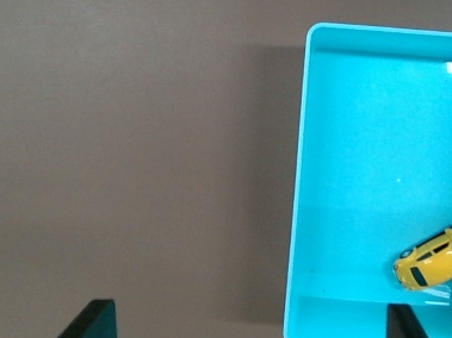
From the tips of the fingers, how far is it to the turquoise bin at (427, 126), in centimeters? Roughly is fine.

~42 cm

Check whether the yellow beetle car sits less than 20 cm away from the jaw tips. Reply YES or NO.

NO

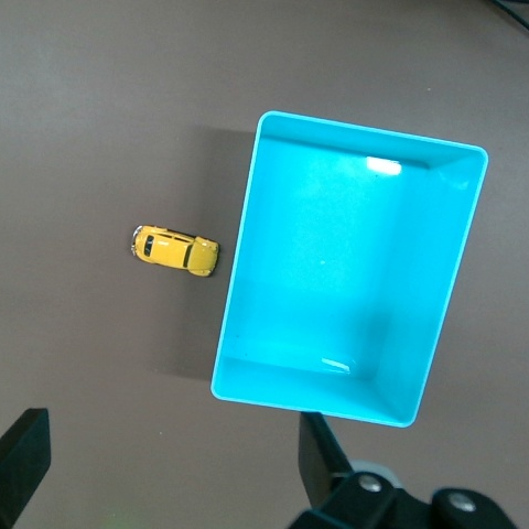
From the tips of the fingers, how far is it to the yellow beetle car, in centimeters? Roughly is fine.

~38 cm

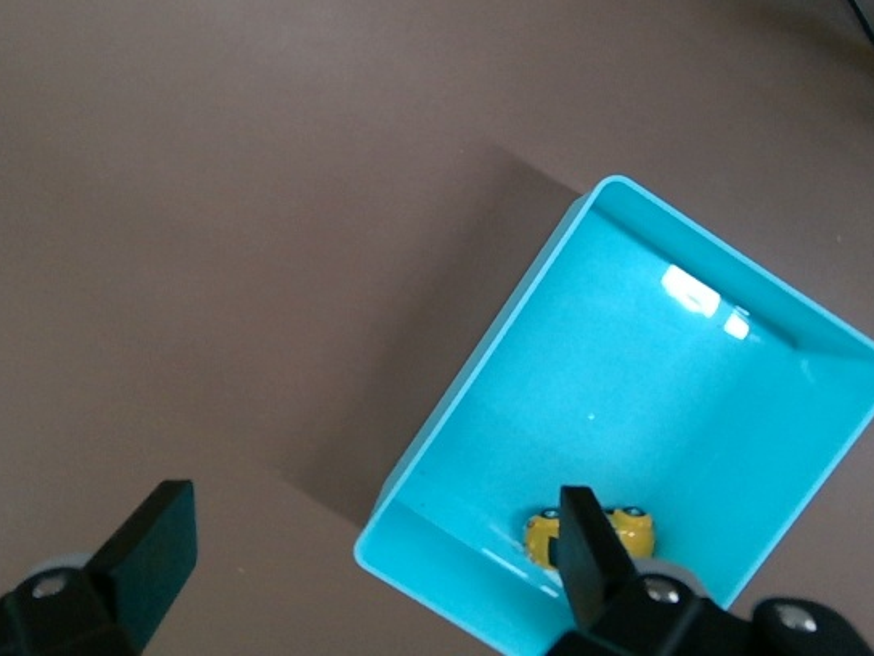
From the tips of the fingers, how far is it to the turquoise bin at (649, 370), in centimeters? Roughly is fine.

~40 cm

